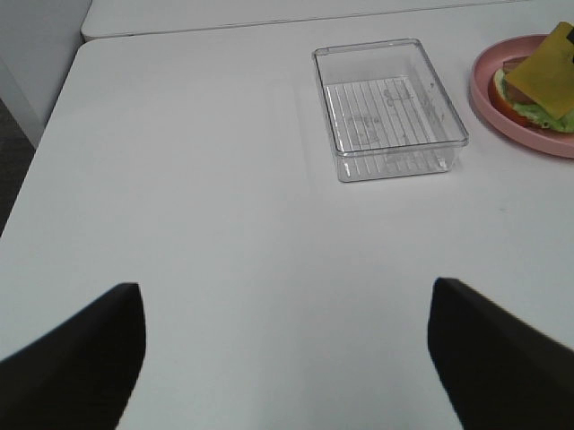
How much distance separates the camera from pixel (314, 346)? Approximately 36.0 centimetres
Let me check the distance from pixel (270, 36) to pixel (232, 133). Approximately 21.8 centimetres
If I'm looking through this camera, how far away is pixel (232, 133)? Approximately 53.5 centimetres
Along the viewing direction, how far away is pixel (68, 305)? Approximately 39.6 centimetres
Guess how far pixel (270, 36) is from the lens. Approximately 67.1 centimetres
